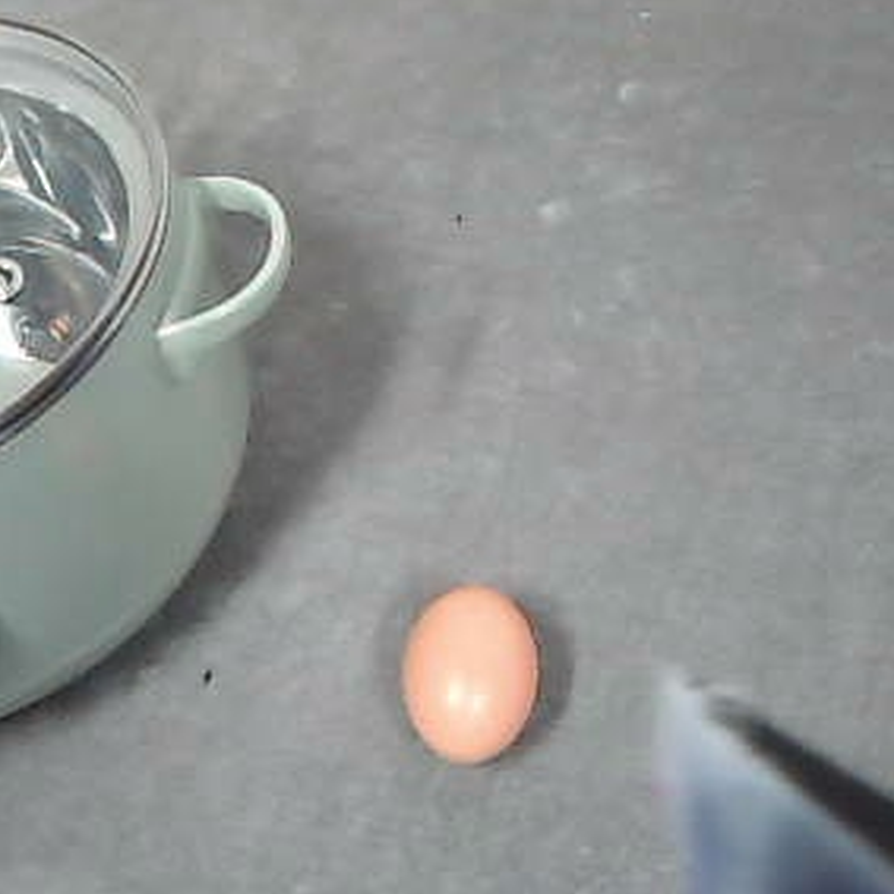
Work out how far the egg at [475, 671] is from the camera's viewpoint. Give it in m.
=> ~0.438 metres.
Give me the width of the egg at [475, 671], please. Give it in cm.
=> ~4.4 centimetres.
